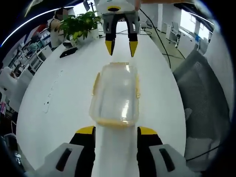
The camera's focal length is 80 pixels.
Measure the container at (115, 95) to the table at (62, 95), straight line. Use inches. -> 8.9
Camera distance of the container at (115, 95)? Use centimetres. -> 26.0
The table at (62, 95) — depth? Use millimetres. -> 277
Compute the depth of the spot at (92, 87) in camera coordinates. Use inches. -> 11.2
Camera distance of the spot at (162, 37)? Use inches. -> 96.3
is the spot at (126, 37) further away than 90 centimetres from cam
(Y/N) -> N
